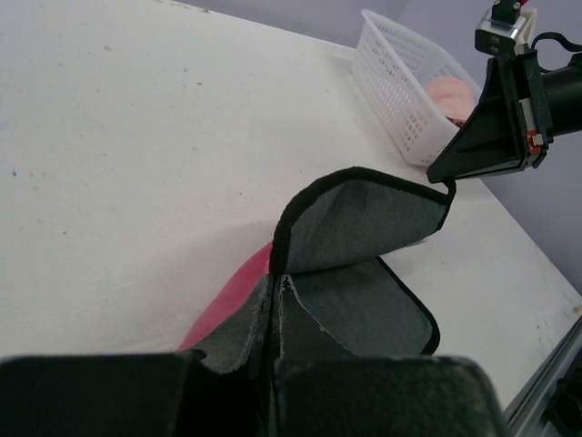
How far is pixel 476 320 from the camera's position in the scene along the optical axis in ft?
1.410

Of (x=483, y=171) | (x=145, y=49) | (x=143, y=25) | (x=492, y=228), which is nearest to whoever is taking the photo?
(x=483, y=171)

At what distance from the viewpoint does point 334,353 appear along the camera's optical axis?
0.072 m

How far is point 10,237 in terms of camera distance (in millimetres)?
240

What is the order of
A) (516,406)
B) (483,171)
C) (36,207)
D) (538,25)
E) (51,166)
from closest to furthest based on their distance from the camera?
(36,207) < (51,166) < (483,171) < (516,406) < (538,25)

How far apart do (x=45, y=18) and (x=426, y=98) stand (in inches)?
19.23

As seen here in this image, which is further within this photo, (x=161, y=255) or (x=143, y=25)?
(x=143, y=25)

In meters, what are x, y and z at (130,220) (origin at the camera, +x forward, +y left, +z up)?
(0.290, 0.137, 0.001)

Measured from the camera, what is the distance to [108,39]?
1.370 feet

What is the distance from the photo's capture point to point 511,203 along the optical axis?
732 mm

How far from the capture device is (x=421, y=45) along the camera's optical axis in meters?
0.754

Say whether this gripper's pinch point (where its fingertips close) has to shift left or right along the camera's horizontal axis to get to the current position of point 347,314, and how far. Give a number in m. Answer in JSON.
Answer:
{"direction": "right", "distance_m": 0.056}

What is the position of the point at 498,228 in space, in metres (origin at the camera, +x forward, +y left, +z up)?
(0.613, -0.352, -0.011)

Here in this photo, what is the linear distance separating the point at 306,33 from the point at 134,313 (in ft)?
2.323

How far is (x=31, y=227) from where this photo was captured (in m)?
0.250

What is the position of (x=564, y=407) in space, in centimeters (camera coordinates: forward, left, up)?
(38.9, -29.6, -20.5)

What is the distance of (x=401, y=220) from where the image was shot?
31.7cm

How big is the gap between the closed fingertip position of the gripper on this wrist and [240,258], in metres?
0.177

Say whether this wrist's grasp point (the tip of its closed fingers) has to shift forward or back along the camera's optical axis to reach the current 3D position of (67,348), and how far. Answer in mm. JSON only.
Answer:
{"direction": "forward", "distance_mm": 69}

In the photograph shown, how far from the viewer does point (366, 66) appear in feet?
2.172

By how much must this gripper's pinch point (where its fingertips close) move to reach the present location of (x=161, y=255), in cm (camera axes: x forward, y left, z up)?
(13.7, 10.1, -0.3)

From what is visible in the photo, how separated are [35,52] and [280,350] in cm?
42.6

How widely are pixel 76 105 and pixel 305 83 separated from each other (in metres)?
0.363

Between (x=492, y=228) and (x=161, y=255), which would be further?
(x=492, y=228)

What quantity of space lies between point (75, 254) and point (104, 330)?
0.203 feet

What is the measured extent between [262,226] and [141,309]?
141 mm

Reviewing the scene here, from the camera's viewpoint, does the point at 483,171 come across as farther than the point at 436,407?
Yes
